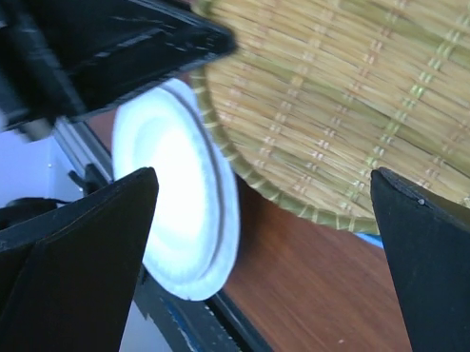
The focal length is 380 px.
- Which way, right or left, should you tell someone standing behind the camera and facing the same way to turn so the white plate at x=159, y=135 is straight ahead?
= left
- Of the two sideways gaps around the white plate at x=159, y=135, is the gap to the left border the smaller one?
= yes
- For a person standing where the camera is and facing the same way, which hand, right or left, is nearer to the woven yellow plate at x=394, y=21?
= right
